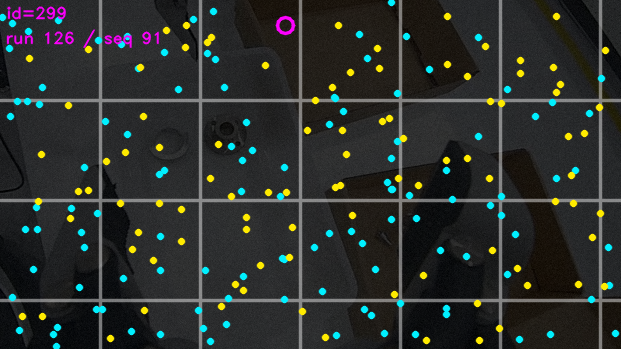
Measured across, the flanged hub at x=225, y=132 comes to five centimetres.
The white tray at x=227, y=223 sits forty centimetres from the camera.
